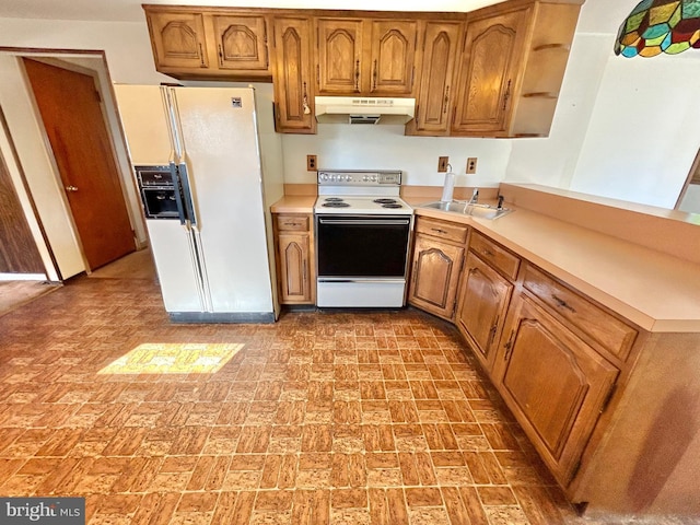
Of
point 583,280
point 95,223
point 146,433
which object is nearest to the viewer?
point 583,280

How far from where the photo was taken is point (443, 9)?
80.5 inches

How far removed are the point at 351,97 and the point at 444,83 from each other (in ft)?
2.37

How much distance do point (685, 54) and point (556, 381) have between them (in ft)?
10.5

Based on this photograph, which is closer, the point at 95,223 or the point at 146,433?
the point at 146,433

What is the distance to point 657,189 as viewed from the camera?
2.79m

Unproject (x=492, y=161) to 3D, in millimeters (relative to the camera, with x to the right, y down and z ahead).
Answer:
(1328, -941, 2738)

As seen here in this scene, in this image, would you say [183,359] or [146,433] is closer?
[146,433]

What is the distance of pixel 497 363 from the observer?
1709 mm

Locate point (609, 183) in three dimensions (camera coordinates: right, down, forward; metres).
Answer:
(2.46, -0.75, 2.79)

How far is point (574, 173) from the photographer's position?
276 cm

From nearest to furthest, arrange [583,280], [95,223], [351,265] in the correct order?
1. [583,280]
2. [351,265]
3. [95,223]

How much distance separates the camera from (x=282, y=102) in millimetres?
2230

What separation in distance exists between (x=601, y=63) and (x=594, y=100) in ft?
0.86

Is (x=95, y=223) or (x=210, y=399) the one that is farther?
(x=95, y=223)

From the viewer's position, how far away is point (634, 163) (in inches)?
107

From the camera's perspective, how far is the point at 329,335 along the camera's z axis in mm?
2328

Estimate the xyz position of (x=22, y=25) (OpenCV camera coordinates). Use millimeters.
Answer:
(-2560, -1851, 2301)

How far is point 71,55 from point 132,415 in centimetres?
285

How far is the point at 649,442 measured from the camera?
105 centimetres

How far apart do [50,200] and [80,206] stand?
0.26 metres

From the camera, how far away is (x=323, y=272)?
7.98 feet

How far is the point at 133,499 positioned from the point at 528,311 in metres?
1.95
